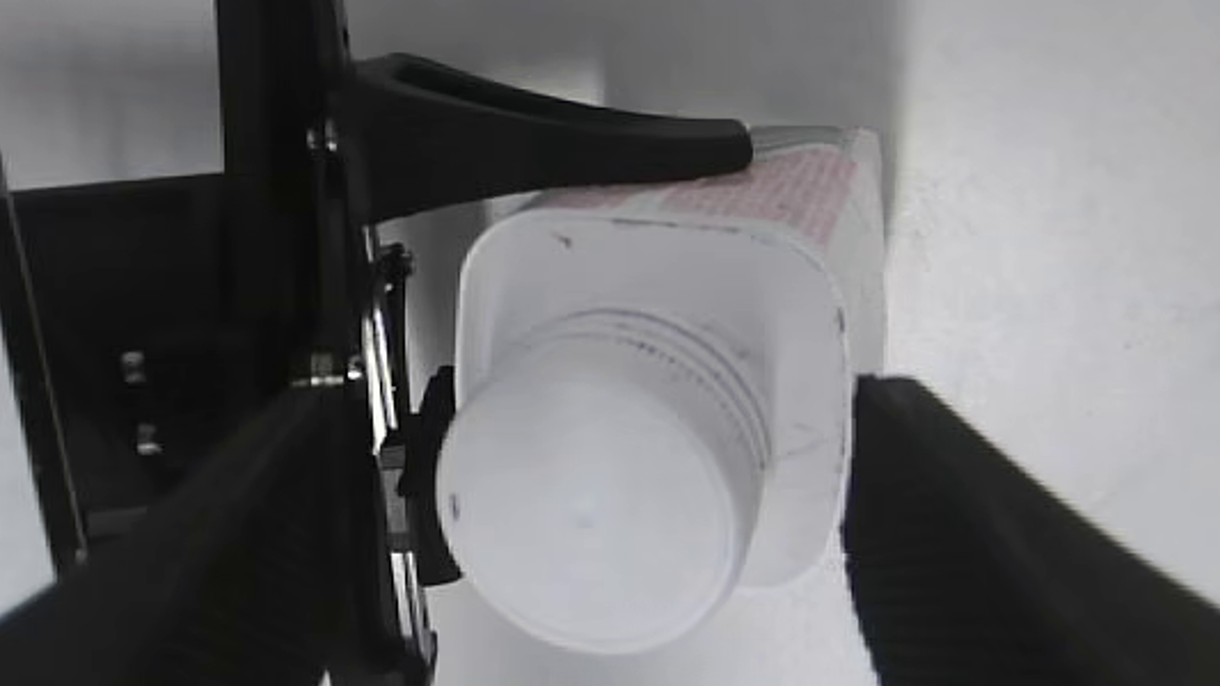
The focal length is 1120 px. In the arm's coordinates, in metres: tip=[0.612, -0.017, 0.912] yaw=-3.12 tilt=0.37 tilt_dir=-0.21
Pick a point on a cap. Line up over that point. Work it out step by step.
Cap: at (593, 504)
Spot straight below the gripper: (623, 428)
Gap right in the picture ~ -0.003 m
Gap up in the picture ~ -0.010 m
Picture right, in the arm's axes = (cos(yaw), sin(yaw)) = (cos(-3.12), sin(-3.12)) = (-1.000, -0.022)
Picture up, in the arm's axes = (-sin(yaw), cos(yaw)) = (0.022, -1.000)
Move = gap right * picture right + gap up * picture up = -0.003 * (-1.000, -0.022) + (-0.010) * (0.022, -1.000) = (0.003, 0.010) m
Target = tip + move = (0.612, -0.017) + (0.003, 0.010) = (0.615, -0.007) m
Distance to move = sqrt(0.003**2 + 0.010**2) = 0.010 m
Lined up before the move (within 0.02 m)? 0.010 < 0.02, so yes
